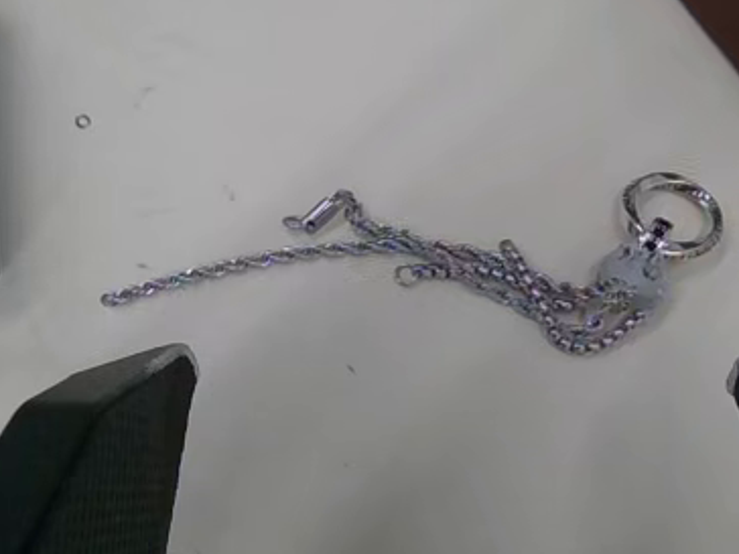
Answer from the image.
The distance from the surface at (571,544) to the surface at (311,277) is 2.7 inches.
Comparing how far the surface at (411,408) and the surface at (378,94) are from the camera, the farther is the surface at (378,94).
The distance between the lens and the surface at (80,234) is 6.2 inches.
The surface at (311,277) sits 6.0 inches from the camera.
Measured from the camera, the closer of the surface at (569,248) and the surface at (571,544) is the surface at (571,544).
